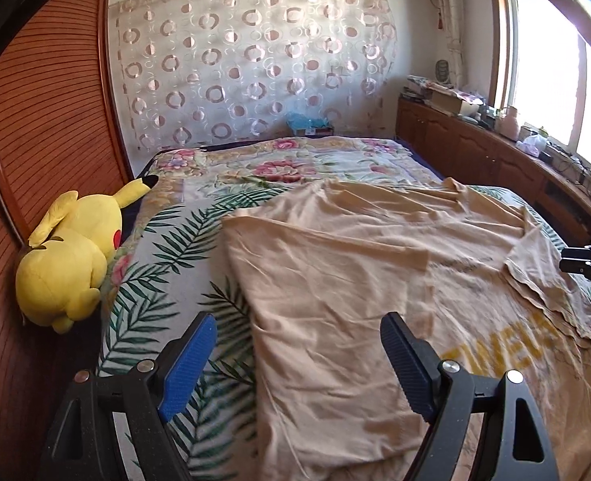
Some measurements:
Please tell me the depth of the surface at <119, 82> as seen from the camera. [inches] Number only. 47.6
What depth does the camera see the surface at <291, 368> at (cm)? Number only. 14.0
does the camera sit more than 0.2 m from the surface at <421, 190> Yes
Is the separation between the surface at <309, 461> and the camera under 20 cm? Yes
